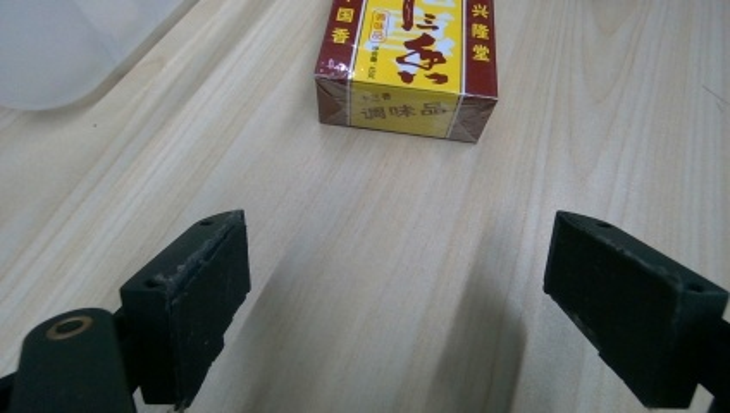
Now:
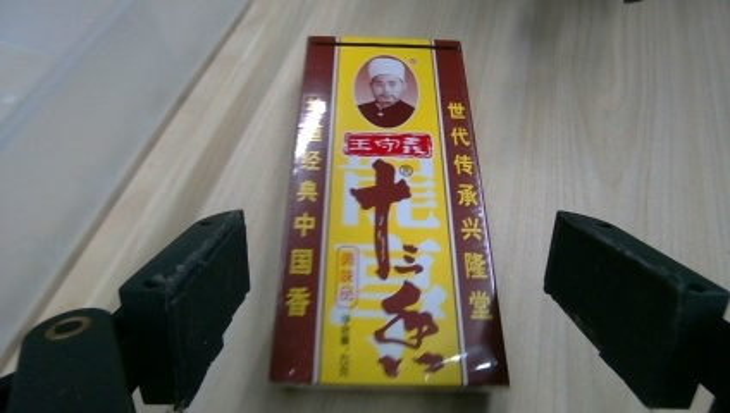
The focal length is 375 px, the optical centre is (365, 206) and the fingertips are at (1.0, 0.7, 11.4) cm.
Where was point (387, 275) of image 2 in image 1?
[410, 28]
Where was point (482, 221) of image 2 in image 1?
[489, 8]
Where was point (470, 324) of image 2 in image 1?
[471, 62]
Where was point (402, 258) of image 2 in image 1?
[422, 21]
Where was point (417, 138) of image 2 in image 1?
out of view
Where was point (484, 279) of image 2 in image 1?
[486, 39]
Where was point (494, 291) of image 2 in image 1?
[493, 46]
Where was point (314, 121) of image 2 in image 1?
out of view
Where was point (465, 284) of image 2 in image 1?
[471, 40]
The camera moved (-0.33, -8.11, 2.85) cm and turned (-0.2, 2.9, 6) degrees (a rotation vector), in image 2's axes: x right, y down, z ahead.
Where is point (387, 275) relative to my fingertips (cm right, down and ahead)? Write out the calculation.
Same point in image 1: (410, 28)
Lens distortion: small
Without the rotation = (410, 28) rotated by (0.2, -2.9, -6) degrees = (372, 24)
Disparity in y = 24 - 275 = -251 px
Pixels from centre = 24 - 206 = -182 px
Depth = (focal length · move down - pixels from centre · move ahead) / disparity = (375 · (-8.11) - (-182) · 2.85) / (-251) = (-3041.25 - (-518.7)) / (-251) = -2522.55 / (-251) = 10.1 cm
Right of the camera = (x - centre x) · depth / focal length = (387 - 365) · 10.1 / 375 = 0.6 cm
Down from the camera = (y - centre y) · depth / focal length = (275 - 206) · 10.1 / 375 = 1.9 cm
From the fingertips = (right, down, depth) - fingertips = (0.6, 1.9, 10.1) - (1.0, 0.7, 11.4) = (-0.4, 1.2, -1.3) cm
Between the fingers? yes
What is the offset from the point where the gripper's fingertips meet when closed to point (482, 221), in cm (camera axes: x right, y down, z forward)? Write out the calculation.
Same point in image 1: (489, 8)
Lens distortion: small
Without the rotation = (489, 8) rotated by (0.2, -2.9, -6) degrees = (447, -2)
Disparity in y = -2 - 221 = -223 px
Pixels from centre = -2 - 206 = -208 px
Depth = (focal length · move down - pixels from centre · move ahead) / disparity = (375 · (-8.11) - (-208) · 2.85) / (-223) = (-3041.25 - (-592.8)) / (-223) = -2448.45 / (-223) = 11.0 cm
Right of the camera = (x - centre x) · depth / focal length = (482 - 365) · 11.0 / 375 = 3.4 cm
Down from the camera = (y - centre y) · depth / focal length = (221 - 206) · 11.0 / 375 = 0.4 cm
From the fingertips = (right, down, depth) - fingertips = (3.4, 0.4, 11.0) - (1.0, 0.7, 11.4) = (2.4, -0.3, -0.4) cm
Between the fingers? maybe
